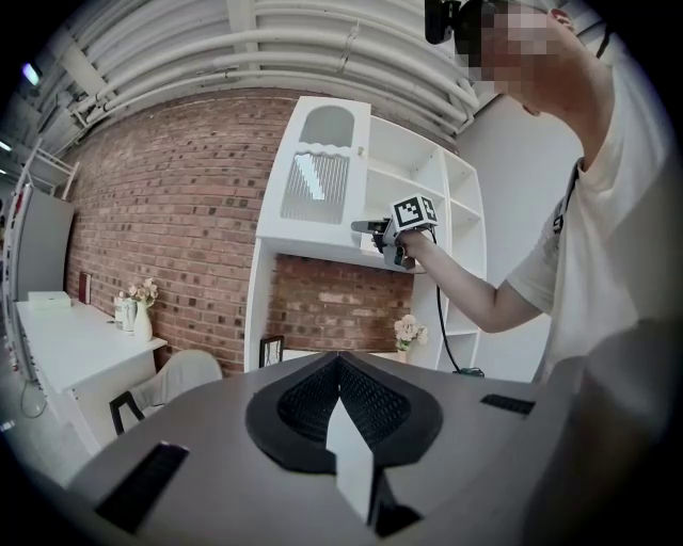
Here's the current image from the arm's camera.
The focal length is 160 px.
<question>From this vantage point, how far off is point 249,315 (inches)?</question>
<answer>16.1 in</answer>
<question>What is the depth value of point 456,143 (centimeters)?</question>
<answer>107.6 cm</answer>
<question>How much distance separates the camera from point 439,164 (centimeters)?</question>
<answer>61.0 cm</answer>
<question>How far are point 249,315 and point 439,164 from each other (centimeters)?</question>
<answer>98.5 cm</answer>
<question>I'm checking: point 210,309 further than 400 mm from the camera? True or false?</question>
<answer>True</answer>
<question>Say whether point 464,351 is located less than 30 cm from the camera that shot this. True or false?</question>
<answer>False</answer>
